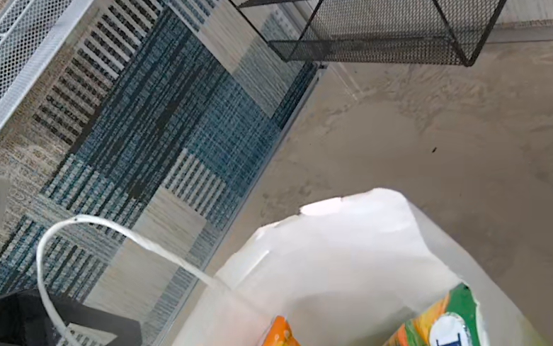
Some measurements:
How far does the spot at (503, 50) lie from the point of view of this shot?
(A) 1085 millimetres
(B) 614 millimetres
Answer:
B
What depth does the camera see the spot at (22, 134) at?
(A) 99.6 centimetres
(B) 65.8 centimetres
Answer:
B
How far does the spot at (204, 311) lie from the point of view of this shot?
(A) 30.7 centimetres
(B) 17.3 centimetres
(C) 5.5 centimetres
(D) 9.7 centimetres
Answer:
A
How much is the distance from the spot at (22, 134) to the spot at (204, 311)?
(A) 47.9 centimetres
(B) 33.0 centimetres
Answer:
A
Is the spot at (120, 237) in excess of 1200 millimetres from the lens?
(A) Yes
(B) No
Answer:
B
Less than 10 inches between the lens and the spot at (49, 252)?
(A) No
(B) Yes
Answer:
A
